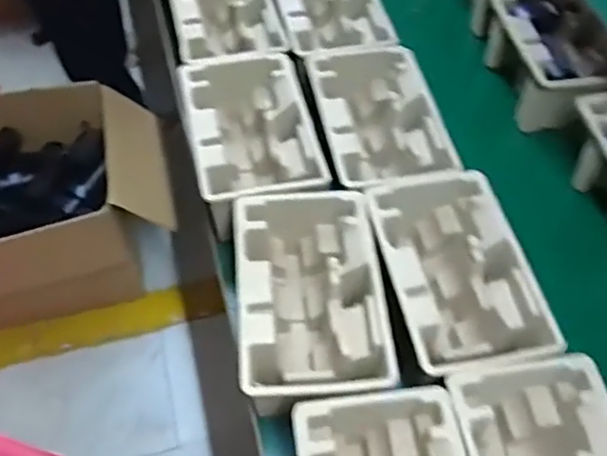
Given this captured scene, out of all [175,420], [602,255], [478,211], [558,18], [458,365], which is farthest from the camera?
[175,420]

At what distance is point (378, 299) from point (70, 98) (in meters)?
1.20

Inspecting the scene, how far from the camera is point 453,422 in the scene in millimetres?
531

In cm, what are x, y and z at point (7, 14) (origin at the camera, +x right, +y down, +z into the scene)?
(-99.3, -71.7, 202.5)

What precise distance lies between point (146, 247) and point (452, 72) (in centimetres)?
92.9

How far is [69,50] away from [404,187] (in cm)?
116.9

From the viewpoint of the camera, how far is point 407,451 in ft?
1.85

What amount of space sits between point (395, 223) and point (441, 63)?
1.372 feet

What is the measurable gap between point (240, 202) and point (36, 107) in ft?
3.52

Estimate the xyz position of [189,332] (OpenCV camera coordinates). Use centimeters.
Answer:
(-27.8, 25.4, 146.8)

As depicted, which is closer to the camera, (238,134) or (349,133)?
(349,133)

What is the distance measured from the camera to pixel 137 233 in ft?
5.09

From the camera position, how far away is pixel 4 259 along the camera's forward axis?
4.381 ft

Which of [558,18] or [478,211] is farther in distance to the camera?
[558,18]

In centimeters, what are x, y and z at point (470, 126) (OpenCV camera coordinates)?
(26.0, -15.9, 94.2)

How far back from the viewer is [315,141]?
72.7cm

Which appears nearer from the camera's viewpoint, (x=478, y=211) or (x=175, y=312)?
(x=478, y=211)

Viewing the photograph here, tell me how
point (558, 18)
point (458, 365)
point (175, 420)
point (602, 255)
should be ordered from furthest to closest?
point (175, 420), point (558, 18), point (602, 255), point (458, 365)

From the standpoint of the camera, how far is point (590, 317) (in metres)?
0.78

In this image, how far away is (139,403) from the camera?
1.43m

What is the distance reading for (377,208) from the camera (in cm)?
66.2

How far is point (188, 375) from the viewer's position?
4.685 ft

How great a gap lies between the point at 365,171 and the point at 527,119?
0.811ft
